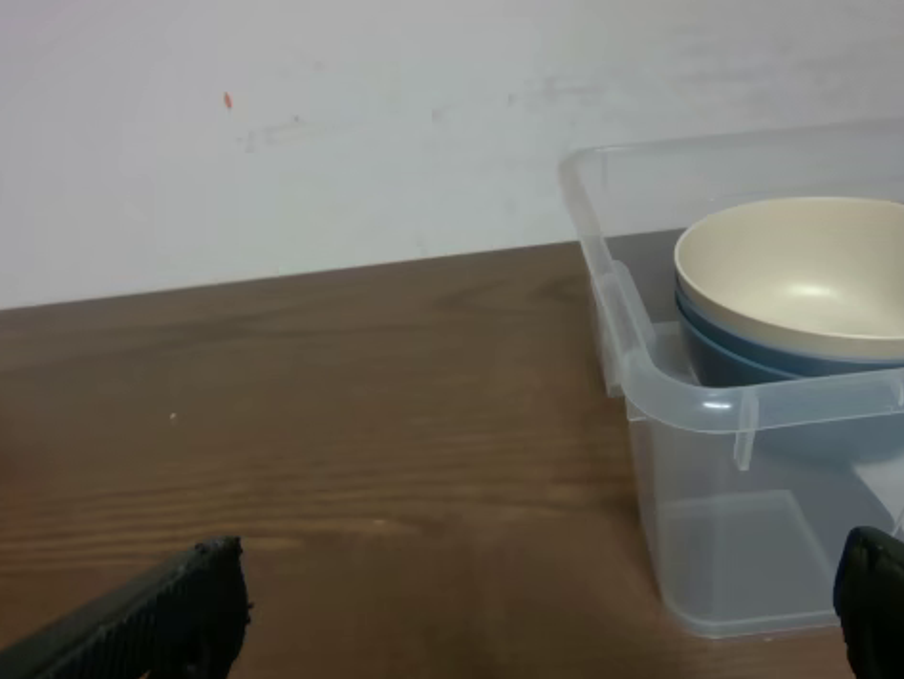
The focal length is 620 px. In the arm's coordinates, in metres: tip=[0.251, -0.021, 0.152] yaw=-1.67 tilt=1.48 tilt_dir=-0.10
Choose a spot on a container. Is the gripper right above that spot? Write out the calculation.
Container: pixel (679, 391)
Spot straight below the gripper: below the image
Gap right in the image ≈ 0.043 m
Gap up in the image ≈ 0.084 m
Image right, in the arm's axes = (cos(yaw), sin(yaw)) = (cos(-1.67), sin(-1.67)) = (-0.099, -0.995)
Image up, in the arm's axes = (-sin(yaw), cos(yaw)) = (0.995, -0.099)
Move = gap right · image right + gap up · image up = 0.043 · (-0.099, -0.995) + 0.084 · (0.995, -0.099) = (0.079, -0.051) m
Target = tip + move = (0.251, -0.021) + (0.079, -0.051) = (0.330, -0.072) m
Length of the move = √(0.079² + (-0.051)²) = 0.094 m
Lined up (within 0.02 m)? 0.094 ≥ 0.02, so no
